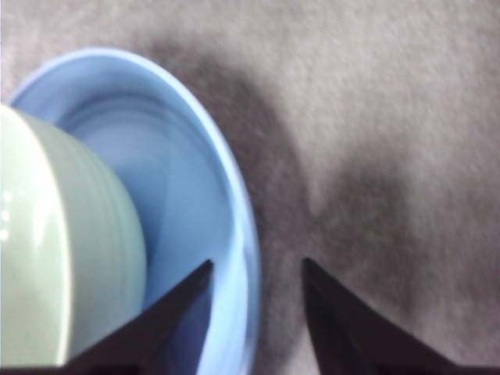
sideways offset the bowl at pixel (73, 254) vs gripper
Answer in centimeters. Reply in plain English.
Roughly 5.4 centimeters left for the bowl at pixel (73, 254).
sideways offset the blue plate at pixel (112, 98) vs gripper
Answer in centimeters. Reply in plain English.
Roughly 7.4 centimeters left for the blue plate at pixel (112, 98).
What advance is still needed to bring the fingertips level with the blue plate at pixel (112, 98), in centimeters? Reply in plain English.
Roughly 8.0 centimeters.
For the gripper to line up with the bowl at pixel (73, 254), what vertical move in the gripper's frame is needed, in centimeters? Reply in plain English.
A correction of 1.6 centimeters up.
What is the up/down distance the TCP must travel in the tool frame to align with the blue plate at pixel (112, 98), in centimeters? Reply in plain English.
A correction of 4.9 centimeters up.
